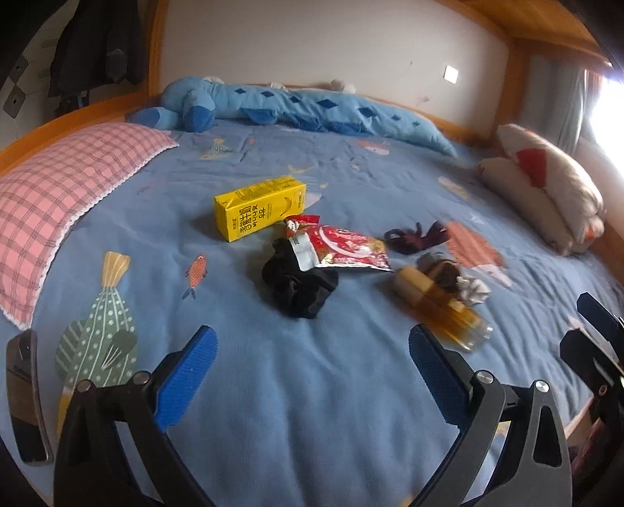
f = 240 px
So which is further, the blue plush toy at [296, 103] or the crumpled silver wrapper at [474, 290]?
The blue plush toy

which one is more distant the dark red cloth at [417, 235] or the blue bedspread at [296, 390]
The dark red cloth

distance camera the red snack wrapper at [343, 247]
246 mm

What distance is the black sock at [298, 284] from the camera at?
209 mm

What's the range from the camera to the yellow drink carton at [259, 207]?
283 mm

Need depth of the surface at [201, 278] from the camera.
229 mm

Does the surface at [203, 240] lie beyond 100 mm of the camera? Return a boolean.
True

